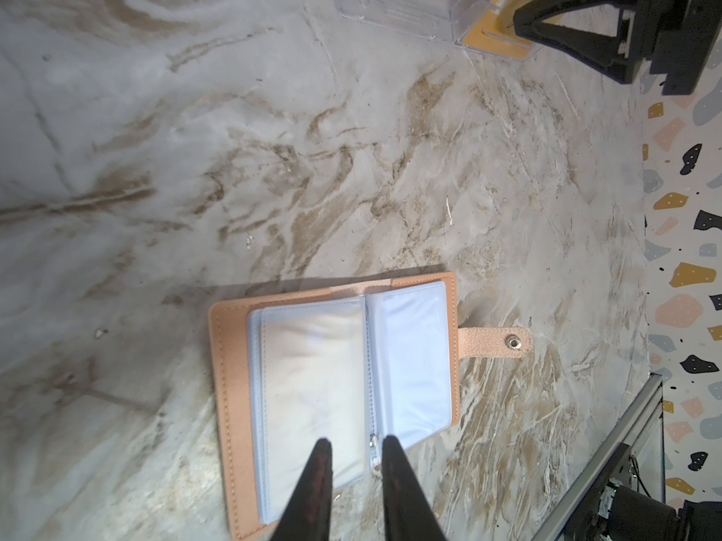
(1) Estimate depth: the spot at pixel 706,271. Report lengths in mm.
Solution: 512
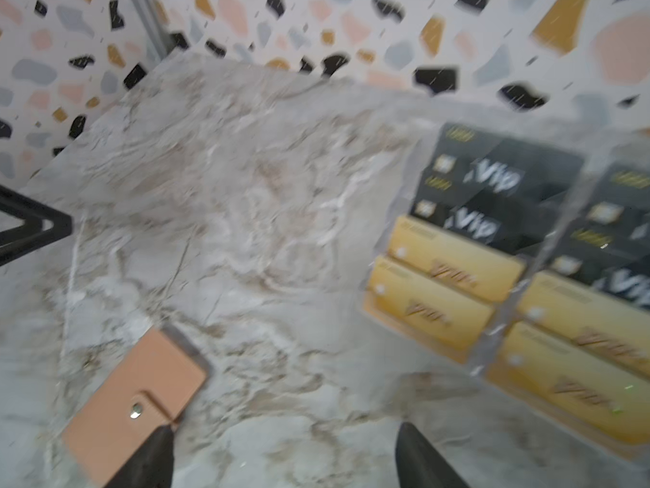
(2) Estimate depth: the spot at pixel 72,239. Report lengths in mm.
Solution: 381
